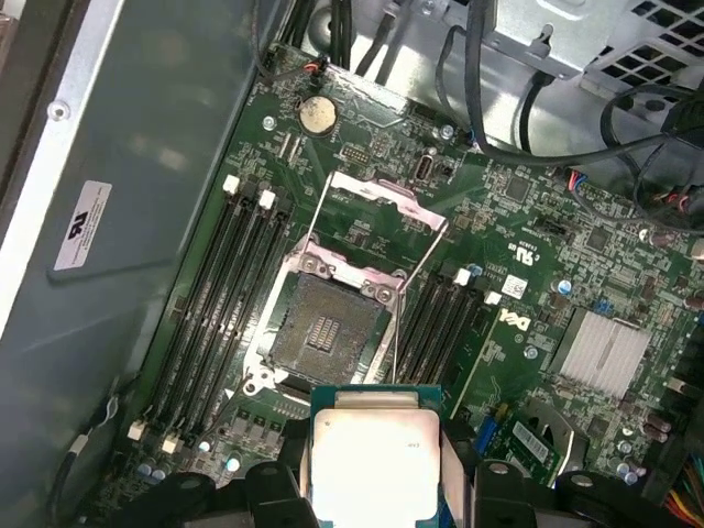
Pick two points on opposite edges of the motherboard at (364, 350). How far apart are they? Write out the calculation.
Physical size ≈ 31.1 cm
Opposite edges: (177, 278), (644, 458)
Size in the image = sqrt((644 - 177)^2 + (458 - 278)^2) = 500 px
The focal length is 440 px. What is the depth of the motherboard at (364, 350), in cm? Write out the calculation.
Distance from the camera = focal length * physical size / size in the image = 440 * 31.1 / 500 = 27.4 cm
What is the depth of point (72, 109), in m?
0.099
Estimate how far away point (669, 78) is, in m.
0.239
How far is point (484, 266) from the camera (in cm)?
26.0
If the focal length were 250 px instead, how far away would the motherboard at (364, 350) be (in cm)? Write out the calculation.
Distance from the camera = focal length * physical size / size in the image = 250 * 31.1 / 500 = 15.6 cm
